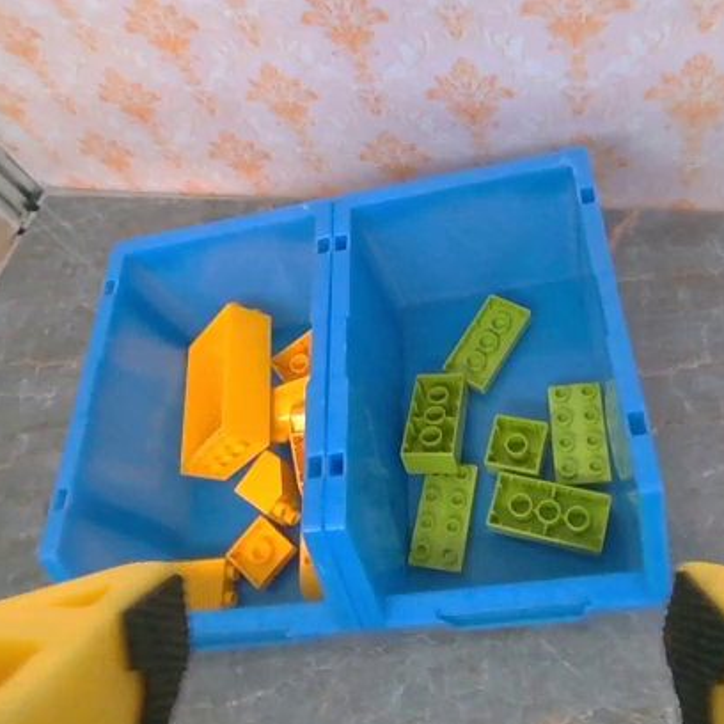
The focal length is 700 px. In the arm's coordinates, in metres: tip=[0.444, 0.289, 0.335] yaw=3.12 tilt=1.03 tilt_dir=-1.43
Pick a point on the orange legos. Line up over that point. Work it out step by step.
Orange legos: pixel (226, 387)
Spot straight below the gripper: (582, 719)
Gap right in the image ≈ -0.191 m
Gap up in the image ≈ 0.178 m
Image right, in the arm's axes = (cos(yaw), sin(yaw)) = (cos(3.12), sin(3.12)) = (-1.000, 0.022)
Image up, in the arm's axes = (-sin(yaw), cos(yaw)) = (-0.022, -1.000)
Move = gap right × image right + gap up × image up = -0.191 × (-1.000, 0.022) + 0.178 × (-0.022, -1.000) = (0.187, -0.182) m
Goal = tip + move = (0.444, 0.289) + (0.187, -0.182) = (0.631, 0.107) m
Length of the move = √(0.187² + (-0.182)²) = 0.261 m
Lined up before the move (within 0.02 m)? 0.261 ≥ 0.02, so no
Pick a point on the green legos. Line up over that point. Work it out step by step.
Green legos: pixel (552, 508)
Spot straight below the gripper: (582, 719)
Gap right in the image ≈ -0.004 m
Gap up in the image ≈ 0.105 m
Image right, in the arm's axes = (cos(yaw), sin(yaw)) = (cos(3.12), sin(3.12)) = (-1.000, 0.022)
Image up, in the arm's axes = (-sin(yaw), cos(yaw)) = (-0.022, -1.000)
Move = gap right × image right + gap up × image up = -0.004 × (-1.000, 0.022) + 0.105 × (-0.022, -1.000) = (0.002, -0.105) m
Goal = tip + move = (0.444, 0.289) + (0.002, -0.105) = (0.446, 0.184) m
Length of the move = √(0.002² + (-0.105)²) = 0.105 m
Lined up before the move (within 0.02 m)? 0.105 ≥ 0.02, so no
